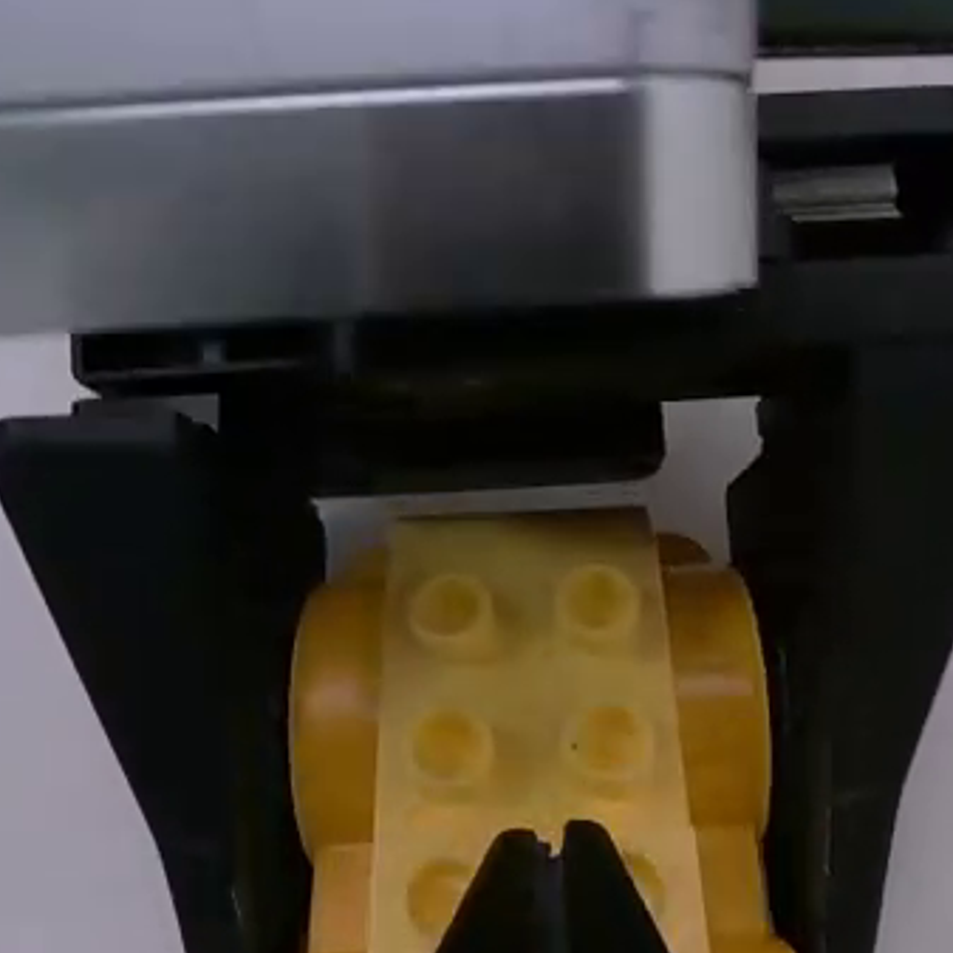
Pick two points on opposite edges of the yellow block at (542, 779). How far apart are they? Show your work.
Actual size ≈ 3.1 cm
Edges: (376, 792), (684, 768)
Size in the image = √((684 - 376)² + (792 - 768)²) = 309 px
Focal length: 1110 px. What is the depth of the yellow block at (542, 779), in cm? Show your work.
Distance = focal length · actual size / size in the image = 1110 · 3.1 / 309 = 11.1 cm
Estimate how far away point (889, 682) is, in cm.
11.0
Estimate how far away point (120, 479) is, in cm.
10.2
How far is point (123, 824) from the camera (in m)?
0.15
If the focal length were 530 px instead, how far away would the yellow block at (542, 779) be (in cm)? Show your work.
Distance = focal length · actual size / size in the image = 530 · 3.1 / 309 = 5.3 cm
